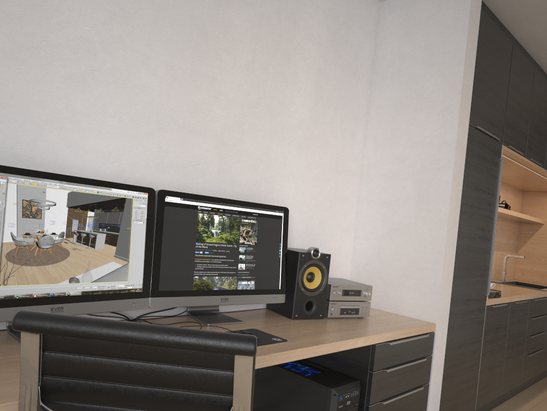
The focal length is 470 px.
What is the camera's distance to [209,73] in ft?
6.96

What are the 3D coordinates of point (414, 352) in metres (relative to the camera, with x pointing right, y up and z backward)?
(0.73, -0.76, -2.45)

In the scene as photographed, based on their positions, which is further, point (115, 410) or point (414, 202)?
point (414, 202)

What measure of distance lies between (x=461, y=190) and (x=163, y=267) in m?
1.78

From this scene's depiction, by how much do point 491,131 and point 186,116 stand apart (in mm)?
2028

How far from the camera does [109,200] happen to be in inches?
66.5

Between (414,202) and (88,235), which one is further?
(414,202)

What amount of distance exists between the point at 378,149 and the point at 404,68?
0.51m

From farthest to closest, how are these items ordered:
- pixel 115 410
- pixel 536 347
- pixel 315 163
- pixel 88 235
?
1. pixel 536 347
2. pixel 315 163
3. pixel 88 235
4. pixel 115 410

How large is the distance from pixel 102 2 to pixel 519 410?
3.84 meters

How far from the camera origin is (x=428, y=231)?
270cm

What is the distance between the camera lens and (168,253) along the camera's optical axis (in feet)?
6.16

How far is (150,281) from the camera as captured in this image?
182cm

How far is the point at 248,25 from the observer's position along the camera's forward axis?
7.45 ft

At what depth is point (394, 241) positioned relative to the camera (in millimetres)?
2840

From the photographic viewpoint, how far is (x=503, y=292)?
379cm

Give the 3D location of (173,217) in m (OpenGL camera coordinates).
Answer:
(-0.40, -0.05, -1.90)

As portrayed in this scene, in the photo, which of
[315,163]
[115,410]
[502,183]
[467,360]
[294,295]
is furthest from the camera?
[502,183]

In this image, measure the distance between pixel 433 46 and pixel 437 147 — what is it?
0.61 metres

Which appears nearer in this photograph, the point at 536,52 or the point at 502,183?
the point at 536,52

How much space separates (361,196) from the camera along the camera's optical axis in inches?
119

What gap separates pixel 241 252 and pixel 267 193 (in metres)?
0.43

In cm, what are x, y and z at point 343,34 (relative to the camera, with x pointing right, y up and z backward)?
(42, 102, -282)
